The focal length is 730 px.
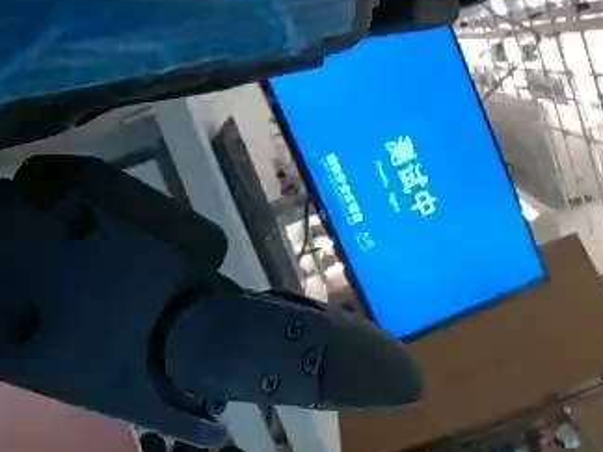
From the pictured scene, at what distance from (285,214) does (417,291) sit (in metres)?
0.292

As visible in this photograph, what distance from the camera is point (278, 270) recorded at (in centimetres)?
122.5

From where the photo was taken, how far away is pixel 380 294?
131.7cm

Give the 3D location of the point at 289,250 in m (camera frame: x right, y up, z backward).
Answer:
(-0.019, -0.042, -1.308)

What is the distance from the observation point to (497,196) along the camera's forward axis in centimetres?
127.6

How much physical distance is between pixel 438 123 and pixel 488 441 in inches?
95.63

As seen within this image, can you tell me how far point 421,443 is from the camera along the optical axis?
10.702 feet

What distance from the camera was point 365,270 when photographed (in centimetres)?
130.8

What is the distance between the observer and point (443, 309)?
132.0 centimetres

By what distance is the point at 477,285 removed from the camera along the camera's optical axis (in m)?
1.310

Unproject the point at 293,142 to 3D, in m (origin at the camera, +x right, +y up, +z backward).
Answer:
(-0.012, 0.145, -1.263)

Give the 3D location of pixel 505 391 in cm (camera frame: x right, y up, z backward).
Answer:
(93.8, -75.9, -332.0)

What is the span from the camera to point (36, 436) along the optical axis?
32.8 centimetres

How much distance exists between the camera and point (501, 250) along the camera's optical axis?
129.6cm

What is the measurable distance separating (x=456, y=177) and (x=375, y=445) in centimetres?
226.0

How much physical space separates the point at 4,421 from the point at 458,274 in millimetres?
1066

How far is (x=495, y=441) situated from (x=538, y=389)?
306 millimetres

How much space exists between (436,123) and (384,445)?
232.1cm
